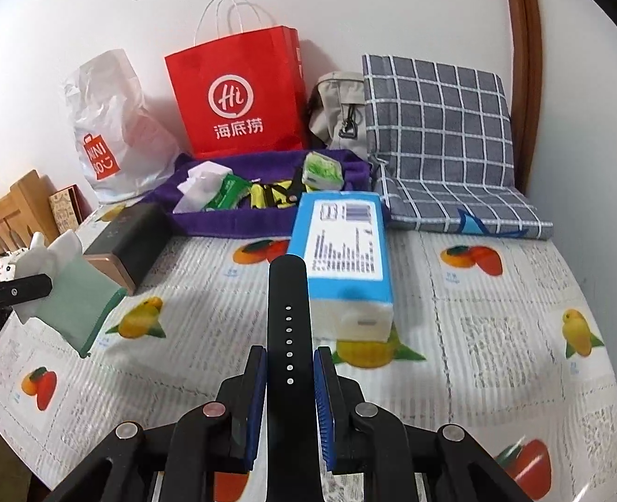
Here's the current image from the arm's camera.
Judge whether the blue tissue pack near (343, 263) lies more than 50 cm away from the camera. Nope
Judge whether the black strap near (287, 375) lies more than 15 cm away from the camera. Nope
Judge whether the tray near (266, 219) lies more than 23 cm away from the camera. Yep
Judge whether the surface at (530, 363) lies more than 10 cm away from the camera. Yep
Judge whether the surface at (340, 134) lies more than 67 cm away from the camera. Nope
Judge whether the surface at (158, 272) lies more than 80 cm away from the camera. Nope
